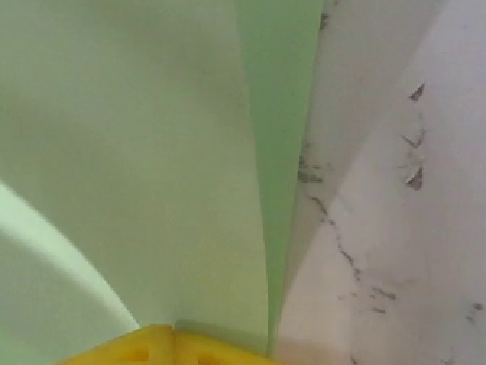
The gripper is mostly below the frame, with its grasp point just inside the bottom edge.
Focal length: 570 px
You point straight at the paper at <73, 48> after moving 2cm to the left and 5cm up.
